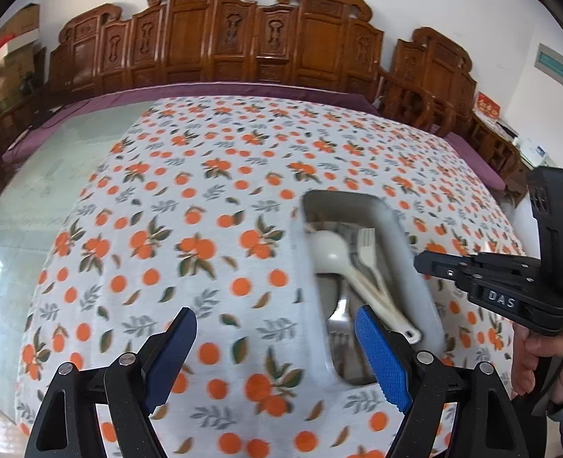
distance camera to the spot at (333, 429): 156 mm
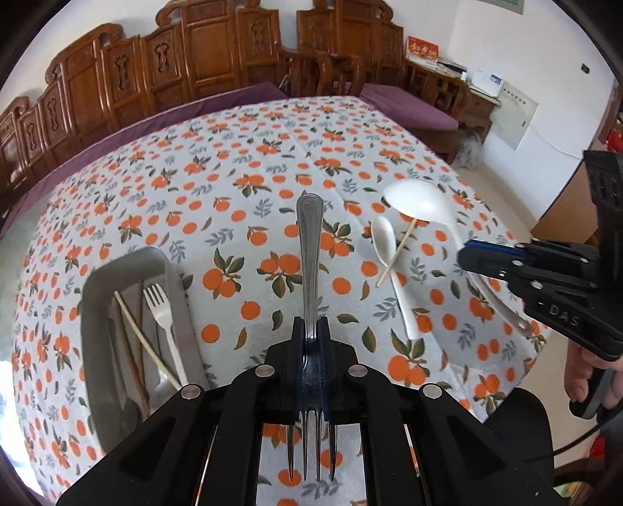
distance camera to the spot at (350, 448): 171 mm
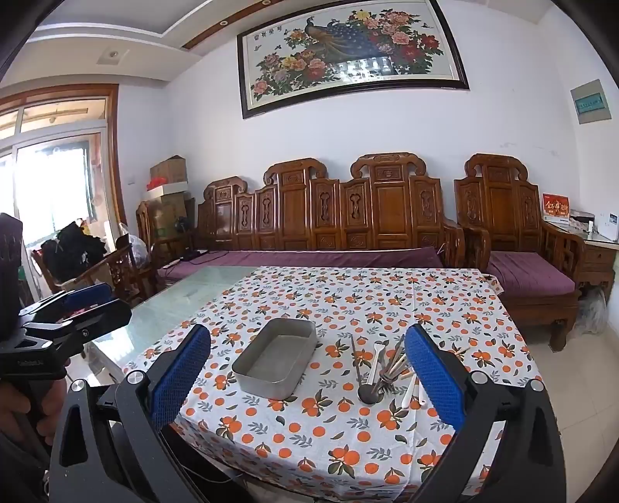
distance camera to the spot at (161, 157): 2152 mm
